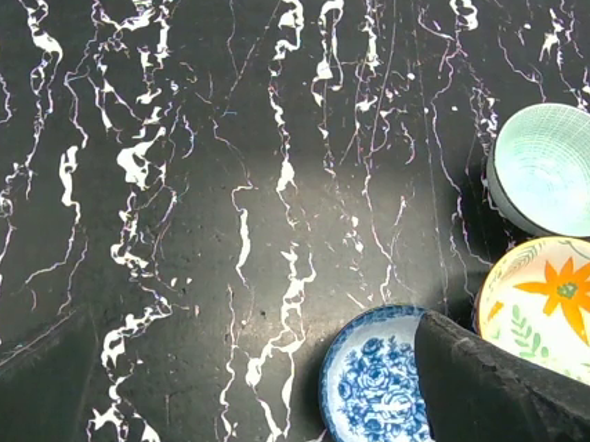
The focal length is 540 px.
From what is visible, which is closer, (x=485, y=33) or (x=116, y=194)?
(x=116, y=194)

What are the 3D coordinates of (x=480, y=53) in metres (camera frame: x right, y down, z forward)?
(0.172, -0.156, 0.524)

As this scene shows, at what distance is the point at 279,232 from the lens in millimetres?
436

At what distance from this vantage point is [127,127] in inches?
17.65

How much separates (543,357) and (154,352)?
28.9 centimetres

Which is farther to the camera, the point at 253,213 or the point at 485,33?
the point at 485,33

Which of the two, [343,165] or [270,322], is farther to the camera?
[343,165]

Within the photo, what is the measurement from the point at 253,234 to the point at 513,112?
0.26 meters

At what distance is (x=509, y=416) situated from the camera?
0.10 meters

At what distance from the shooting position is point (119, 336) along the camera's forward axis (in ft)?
1.28

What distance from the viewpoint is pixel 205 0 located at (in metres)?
0.50

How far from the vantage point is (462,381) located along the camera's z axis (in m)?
0.12

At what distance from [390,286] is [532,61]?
0.27 meters

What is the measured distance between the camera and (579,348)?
16.00 inches

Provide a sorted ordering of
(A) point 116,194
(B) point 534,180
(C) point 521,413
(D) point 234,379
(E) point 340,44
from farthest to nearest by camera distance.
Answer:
(E) point 340,44, (B) point 534,180, (A) point 116,194, (D) point 234,379, (C) point 521,413

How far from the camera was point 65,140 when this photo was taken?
437mm

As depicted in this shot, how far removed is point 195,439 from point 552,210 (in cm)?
32.9

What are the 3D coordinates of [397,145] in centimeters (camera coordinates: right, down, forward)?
(8.7, -6.4, 47.8)

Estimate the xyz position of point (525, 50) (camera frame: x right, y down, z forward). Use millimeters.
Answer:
(217, -160, 532)

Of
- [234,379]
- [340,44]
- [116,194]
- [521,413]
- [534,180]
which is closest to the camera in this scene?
[521,413]

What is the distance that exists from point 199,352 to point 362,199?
18.2 centimetres

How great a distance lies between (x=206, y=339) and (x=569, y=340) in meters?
0.27

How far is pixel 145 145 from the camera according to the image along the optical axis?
1.461ft
